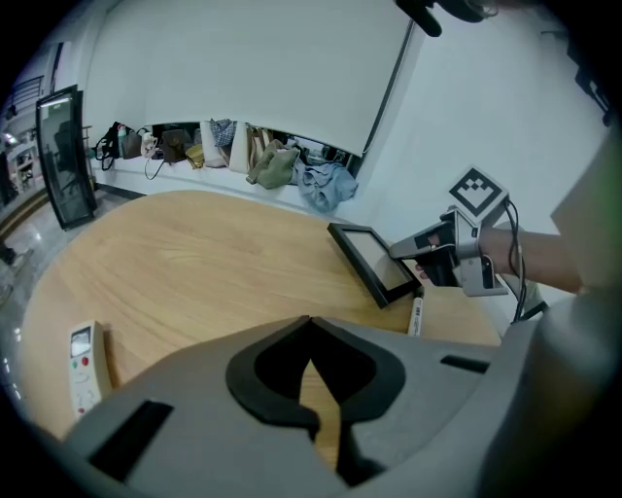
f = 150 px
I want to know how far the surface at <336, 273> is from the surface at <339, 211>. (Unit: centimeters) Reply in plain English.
Best guess: 60.7cm.
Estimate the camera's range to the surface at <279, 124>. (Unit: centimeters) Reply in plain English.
Approximately 68.2cm.
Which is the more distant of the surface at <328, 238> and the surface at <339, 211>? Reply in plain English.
I'd go with the surface at <339, 211>.
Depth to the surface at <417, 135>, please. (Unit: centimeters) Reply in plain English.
Close to 50.3cm.
